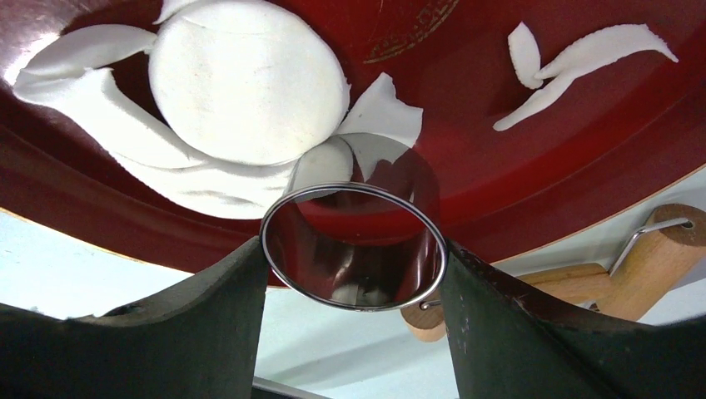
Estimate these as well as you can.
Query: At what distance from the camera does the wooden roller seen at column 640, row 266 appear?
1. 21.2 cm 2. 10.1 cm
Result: 1
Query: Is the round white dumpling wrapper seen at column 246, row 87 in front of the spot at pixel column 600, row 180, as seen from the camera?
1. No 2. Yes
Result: 2
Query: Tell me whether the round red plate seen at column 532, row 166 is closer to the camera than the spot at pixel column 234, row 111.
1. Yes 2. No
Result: 2
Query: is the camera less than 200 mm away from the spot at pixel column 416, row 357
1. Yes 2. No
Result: 2
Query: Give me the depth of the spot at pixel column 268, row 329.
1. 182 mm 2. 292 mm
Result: 2
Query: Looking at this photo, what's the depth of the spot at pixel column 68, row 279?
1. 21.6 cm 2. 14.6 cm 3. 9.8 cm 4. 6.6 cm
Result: 1
